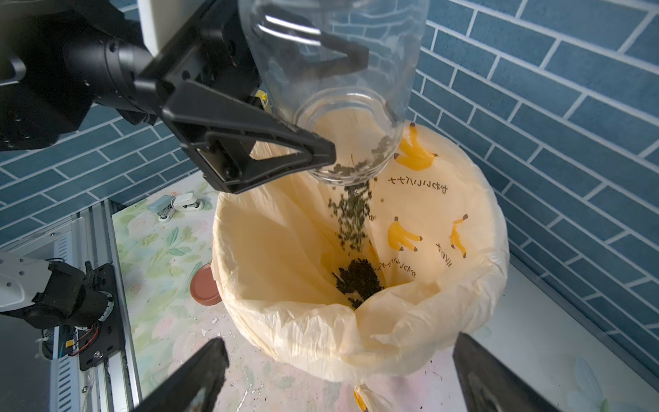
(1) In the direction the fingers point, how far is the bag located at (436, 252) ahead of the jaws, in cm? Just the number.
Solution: 21.4
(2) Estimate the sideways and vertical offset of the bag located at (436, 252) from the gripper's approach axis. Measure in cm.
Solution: right: 14.6; down: 10.8
